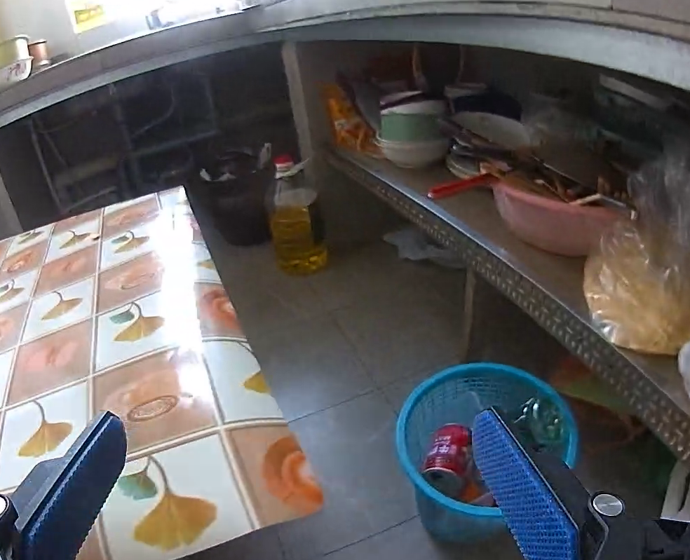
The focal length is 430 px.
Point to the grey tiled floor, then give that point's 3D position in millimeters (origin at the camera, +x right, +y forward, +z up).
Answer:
(360, 342), at (36, 1007, -145)

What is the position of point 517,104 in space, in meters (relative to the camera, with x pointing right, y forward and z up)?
(0.475, 1.039, 0.474)

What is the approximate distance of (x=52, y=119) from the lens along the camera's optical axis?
4.277 ft

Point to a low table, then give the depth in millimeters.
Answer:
[65,314], 391 millimeters

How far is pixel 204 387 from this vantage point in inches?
11.48

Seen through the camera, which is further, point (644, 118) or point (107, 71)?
point (107, 71)

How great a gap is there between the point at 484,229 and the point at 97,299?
1.824 ft

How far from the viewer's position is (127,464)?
0.233 m

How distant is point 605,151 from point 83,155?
67.71 inches

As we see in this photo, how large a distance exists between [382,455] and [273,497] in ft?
1.879

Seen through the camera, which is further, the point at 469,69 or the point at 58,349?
the point at 469,69

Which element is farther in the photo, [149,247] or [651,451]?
[651,451]

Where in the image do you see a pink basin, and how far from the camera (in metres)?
(557, 223), 0.535 metres

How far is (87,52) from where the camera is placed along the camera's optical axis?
3.119 ft

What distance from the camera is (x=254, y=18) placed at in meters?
1.041

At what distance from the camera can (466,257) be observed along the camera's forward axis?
2.229 feet

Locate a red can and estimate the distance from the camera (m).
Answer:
(447, 451), 0.528 m

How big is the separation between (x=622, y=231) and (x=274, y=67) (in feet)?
4.518

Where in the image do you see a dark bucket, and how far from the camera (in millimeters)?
[236, 202], 1324 millimeters

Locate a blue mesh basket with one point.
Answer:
[437,509]

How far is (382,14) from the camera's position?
50.0 centimetres

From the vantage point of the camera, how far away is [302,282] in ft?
4.050

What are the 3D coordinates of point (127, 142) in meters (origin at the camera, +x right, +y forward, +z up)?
(-0.787, 1.395, 0.519)
